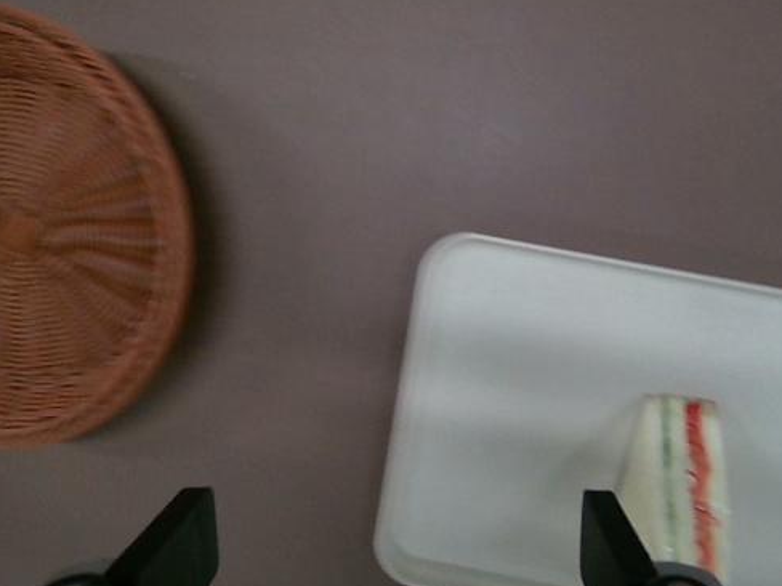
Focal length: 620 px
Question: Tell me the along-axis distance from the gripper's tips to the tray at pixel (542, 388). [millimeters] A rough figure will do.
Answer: 273mm

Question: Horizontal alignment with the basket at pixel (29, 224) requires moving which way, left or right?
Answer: left

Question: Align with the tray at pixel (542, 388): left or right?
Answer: right

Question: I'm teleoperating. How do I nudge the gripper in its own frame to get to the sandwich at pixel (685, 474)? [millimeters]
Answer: 166mm right, then 101mm down, then 225mm forward

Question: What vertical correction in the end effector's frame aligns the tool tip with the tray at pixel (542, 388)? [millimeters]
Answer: 58mm down

